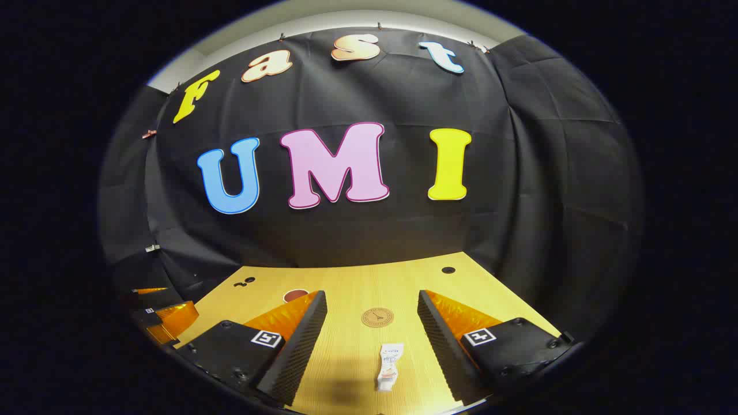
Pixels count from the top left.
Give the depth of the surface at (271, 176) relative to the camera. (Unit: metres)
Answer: 0.597 meters
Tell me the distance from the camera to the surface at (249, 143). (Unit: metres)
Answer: 0.546 meters
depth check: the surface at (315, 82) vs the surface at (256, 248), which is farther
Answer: the surface at (256, 248)
